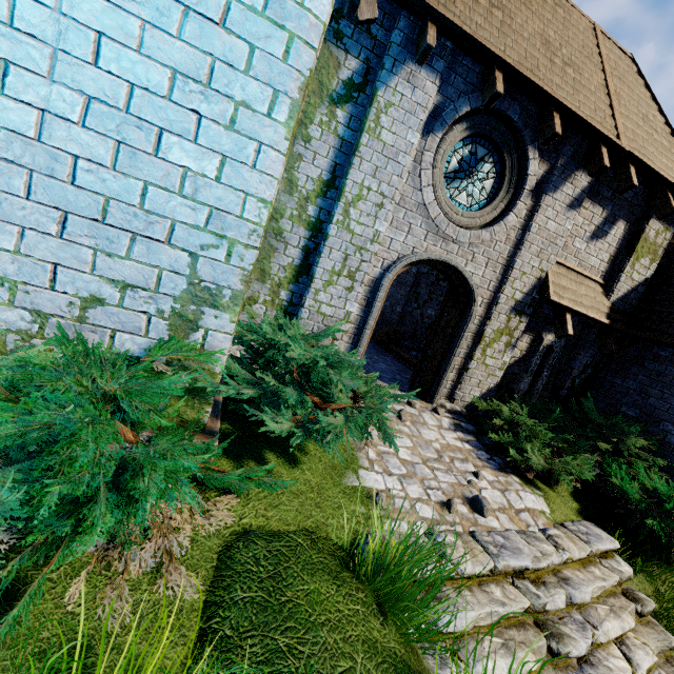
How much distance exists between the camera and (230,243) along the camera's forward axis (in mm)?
2695

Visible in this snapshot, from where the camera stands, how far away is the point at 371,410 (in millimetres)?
3533

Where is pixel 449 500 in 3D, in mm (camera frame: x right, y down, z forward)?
(1430, 2088, 4297)

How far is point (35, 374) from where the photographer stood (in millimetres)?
1880

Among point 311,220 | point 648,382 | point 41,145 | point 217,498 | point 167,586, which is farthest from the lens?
point 648,382

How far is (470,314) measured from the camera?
6859 mm

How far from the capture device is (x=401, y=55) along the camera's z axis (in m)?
5.18

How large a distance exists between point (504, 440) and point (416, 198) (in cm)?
459

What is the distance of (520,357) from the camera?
308 inches

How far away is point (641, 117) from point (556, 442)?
23.8ft

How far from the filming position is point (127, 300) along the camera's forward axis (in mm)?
2611

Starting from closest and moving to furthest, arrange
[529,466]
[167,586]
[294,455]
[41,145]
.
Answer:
[167,586]
[41,145]
[294,455]
[529,466]

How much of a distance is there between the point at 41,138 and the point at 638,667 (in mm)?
7490

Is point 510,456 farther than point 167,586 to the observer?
Yes

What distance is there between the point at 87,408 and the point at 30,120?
191 cm

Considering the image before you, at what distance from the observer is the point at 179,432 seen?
9.45ft

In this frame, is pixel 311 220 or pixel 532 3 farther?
pixel 532 3

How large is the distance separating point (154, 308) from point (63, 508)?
4.71 feet

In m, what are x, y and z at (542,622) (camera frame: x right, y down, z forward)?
(2.21, 3.07, 3.62)

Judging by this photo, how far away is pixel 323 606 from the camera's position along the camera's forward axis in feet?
7.20

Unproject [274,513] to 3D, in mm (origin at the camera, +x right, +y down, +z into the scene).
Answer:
(-576, 1622, 3100)

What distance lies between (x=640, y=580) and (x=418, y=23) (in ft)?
30.3

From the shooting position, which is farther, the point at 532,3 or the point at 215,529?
the point at 532,3
